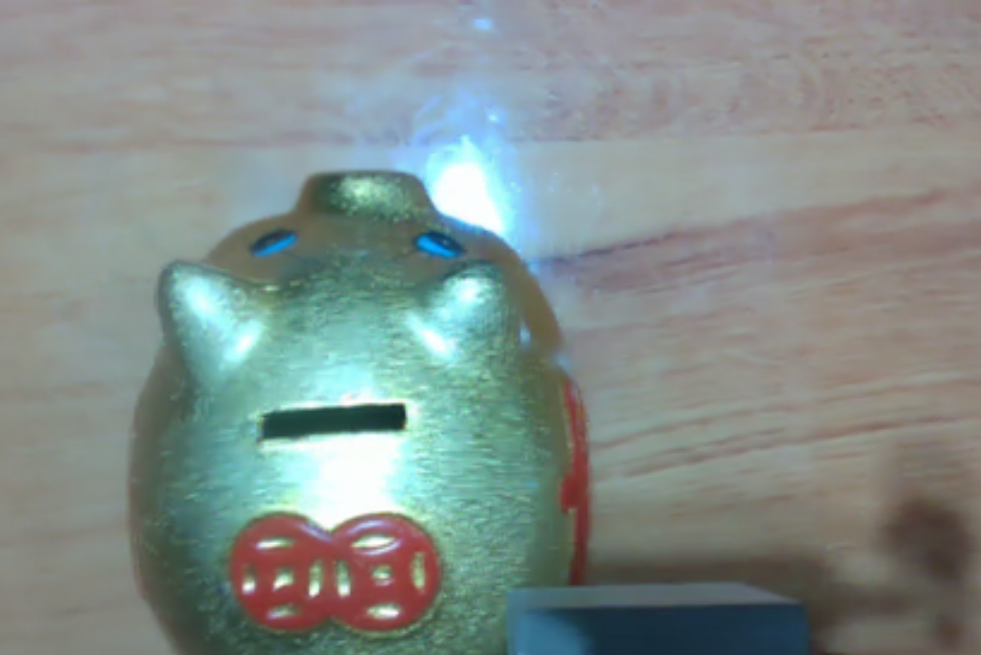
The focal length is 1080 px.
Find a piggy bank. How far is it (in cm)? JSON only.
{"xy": [360, 445], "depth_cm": 25.9}
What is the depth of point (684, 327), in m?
0.37
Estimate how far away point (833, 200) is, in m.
0.37
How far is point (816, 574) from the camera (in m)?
0.38
